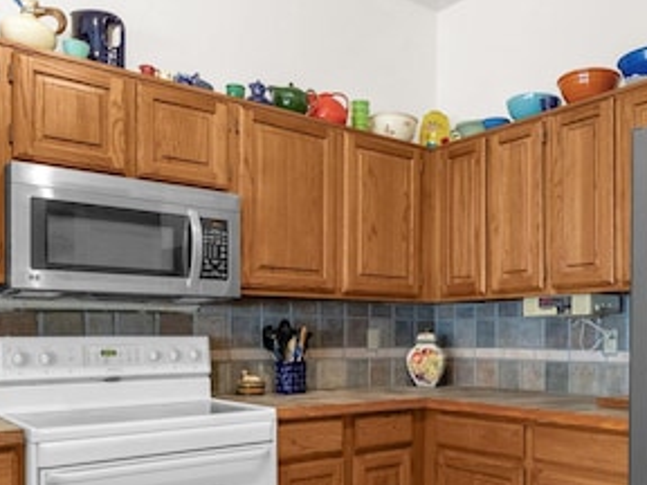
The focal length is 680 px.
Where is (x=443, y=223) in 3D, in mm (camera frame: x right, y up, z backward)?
(592, 88, -3290)

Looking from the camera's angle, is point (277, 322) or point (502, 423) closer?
point (502, 423)

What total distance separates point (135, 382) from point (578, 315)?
6.07 ft

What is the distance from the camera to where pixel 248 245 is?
2.84m

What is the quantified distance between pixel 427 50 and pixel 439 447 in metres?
2.28

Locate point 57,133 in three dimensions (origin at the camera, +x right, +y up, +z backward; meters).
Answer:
(-0.86, 0.34, -2.55)

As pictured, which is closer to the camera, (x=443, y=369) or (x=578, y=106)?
(x=578, y=106)

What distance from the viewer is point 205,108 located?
2837mm

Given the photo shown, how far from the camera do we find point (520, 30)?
348 cm

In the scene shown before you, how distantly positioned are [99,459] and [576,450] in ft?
4.95

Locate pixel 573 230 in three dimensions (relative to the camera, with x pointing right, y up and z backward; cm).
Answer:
(100, 5, -262)

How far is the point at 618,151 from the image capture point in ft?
8.14

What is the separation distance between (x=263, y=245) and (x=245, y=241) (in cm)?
8

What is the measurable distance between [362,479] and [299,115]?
1.54 m

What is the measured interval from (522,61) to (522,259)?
3.78ft

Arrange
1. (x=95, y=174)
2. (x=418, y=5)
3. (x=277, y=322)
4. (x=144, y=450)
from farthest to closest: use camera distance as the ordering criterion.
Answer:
(x=418, y=5), (x=277, y=322), (x=95, y=174), (x=144, y=450)

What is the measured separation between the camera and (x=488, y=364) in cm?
329

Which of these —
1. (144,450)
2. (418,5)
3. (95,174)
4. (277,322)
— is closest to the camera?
(144,450)

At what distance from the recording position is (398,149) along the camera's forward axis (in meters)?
3.31

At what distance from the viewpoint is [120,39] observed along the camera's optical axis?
282 centimetres

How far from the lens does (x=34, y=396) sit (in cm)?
252

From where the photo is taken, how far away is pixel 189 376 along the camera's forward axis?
9.31 feet

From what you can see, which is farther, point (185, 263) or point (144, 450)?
point (185, 263)
